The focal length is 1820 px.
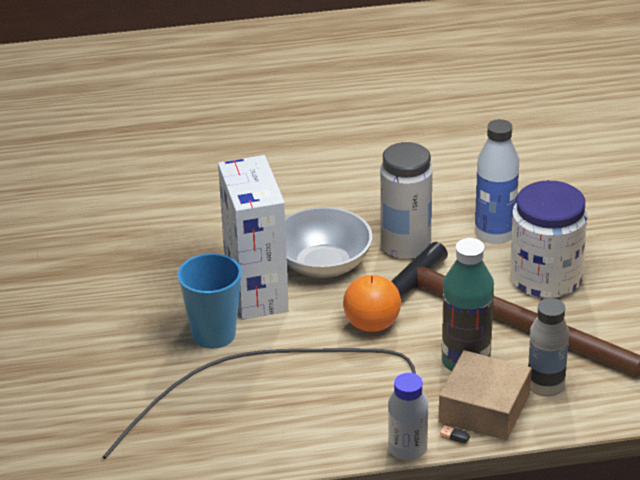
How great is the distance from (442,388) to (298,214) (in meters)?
0.33

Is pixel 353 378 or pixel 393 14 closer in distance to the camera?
pixel 353 378

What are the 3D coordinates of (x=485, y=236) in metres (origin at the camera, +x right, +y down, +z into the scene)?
(0.205, -0.004, 2.247)

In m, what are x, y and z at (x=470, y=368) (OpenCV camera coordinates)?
(0.166, 0.142, 2.003)

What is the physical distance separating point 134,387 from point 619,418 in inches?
21.33

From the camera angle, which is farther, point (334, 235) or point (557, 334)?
point (334, 235)

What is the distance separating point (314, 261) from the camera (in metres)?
2.22

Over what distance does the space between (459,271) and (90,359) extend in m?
0.44

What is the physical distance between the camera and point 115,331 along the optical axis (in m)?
2.13

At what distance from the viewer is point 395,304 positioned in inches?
82.38

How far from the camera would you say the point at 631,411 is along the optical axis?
200.2cm

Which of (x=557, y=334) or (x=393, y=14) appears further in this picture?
(x=393, y=14)

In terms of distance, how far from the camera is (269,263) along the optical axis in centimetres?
210.2

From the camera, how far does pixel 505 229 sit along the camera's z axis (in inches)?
88.12

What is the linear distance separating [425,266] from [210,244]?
27.6 cm

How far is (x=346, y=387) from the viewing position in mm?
2044

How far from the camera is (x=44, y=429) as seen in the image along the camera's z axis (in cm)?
199.9
